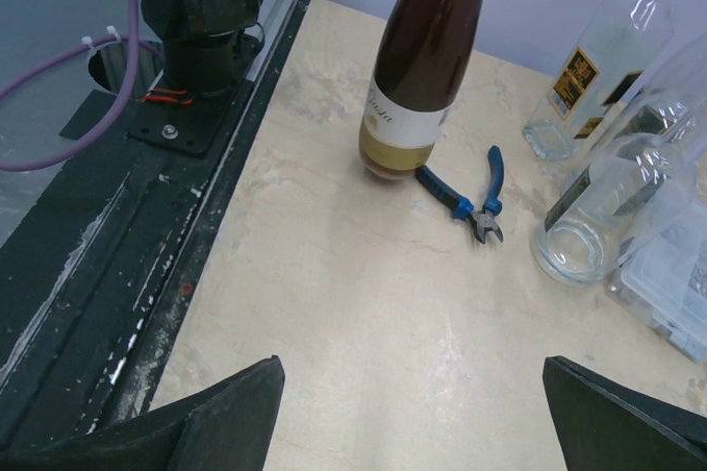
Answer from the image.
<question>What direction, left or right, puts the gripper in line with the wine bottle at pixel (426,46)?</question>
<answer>right</answer>
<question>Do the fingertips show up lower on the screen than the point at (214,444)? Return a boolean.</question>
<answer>False</answer>
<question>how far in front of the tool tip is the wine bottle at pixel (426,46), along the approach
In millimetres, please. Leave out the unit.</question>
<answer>269</answer>
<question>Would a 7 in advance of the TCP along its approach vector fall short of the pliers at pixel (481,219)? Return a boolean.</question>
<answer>True</answer>
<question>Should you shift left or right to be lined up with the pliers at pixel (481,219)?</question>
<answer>right</answer>
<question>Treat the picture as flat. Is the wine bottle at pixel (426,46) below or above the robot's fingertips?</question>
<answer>Above</answer>
